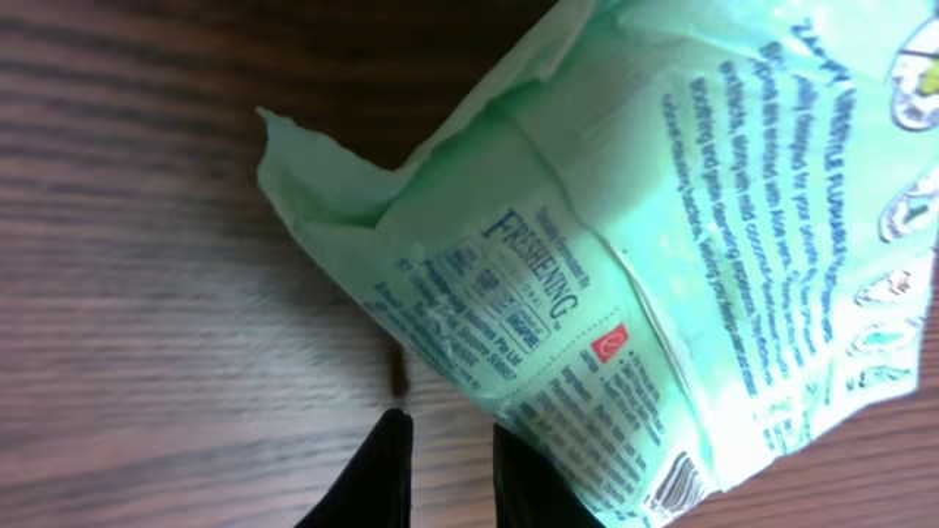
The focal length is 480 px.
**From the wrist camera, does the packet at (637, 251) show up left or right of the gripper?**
right

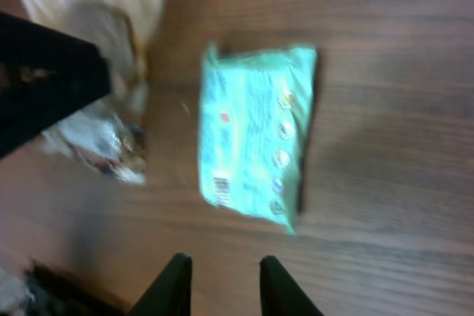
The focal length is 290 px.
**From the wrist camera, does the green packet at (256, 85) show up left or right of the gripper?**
right

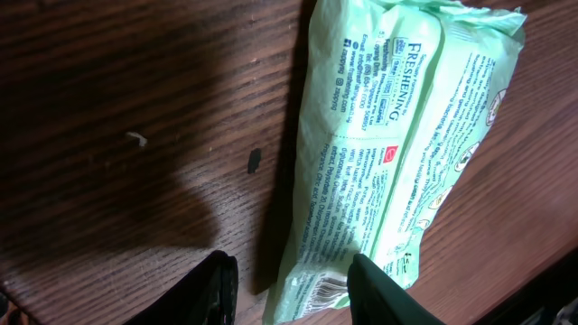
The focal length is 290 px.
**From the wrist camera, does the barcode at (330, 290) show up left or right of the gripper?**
right

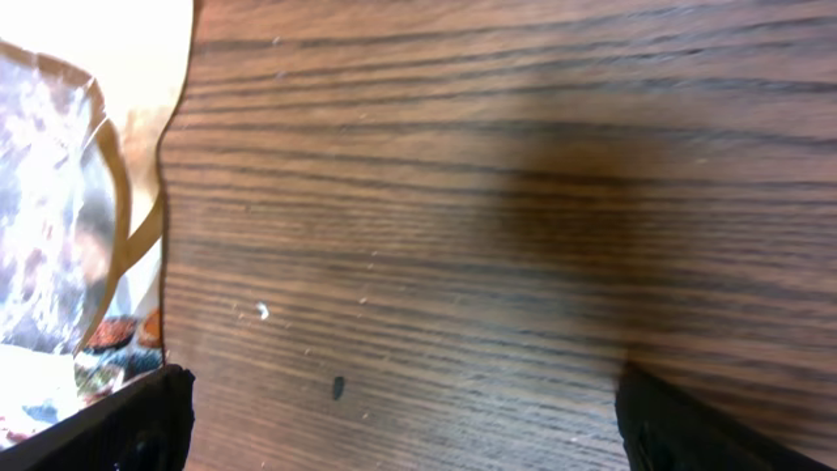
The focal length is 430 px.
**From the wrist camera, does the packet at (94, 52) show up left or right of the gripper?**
left

